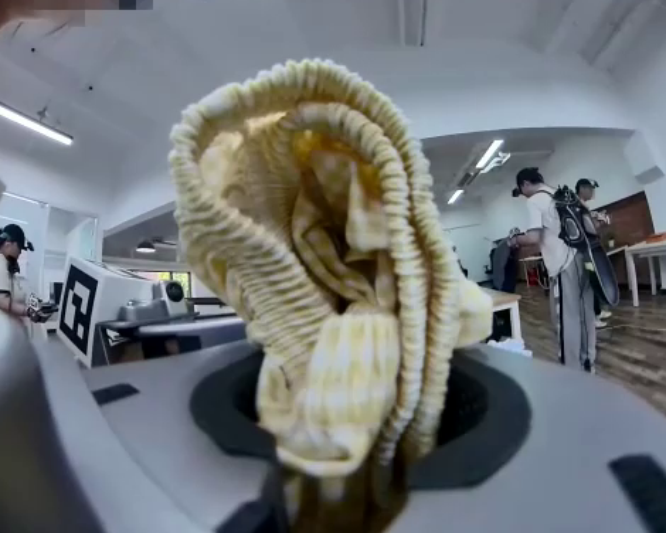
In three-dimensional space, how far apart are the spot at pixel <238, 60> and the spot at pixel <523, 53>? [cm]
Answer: About 308.8 cm.
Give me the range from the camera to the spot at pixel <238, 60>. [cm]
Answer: Depth: 158.0 cm.
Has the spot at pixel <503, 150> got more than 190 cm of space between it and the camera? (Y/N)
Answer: Y
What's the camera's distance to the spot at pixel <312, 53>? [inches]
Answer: Depth: 61.2 in.
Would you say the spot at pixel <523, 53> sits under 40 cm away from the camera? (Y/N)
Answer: N
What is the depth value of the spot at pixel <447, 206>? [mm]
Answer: Maybe 4944 mm.
